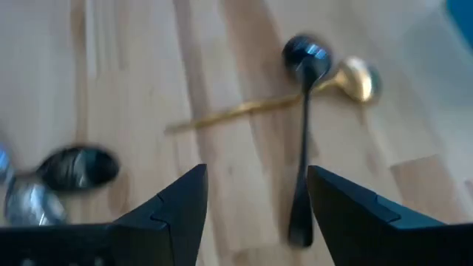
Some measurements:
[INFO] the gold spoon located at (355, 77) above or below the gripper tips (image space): above
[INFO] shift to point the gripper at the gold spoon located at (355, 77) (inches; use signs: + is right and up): 3.1, 1.2
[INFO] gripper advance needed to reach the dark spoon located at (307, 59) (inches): 4.1
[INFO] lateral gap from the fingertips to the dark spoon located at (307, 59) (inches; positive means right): 1.7
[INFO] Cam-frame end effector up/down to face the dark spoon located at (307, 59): up
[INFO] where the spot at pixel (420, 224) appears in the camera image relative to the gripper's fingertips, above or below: below
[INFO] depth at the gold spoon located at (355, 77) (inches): 7.3
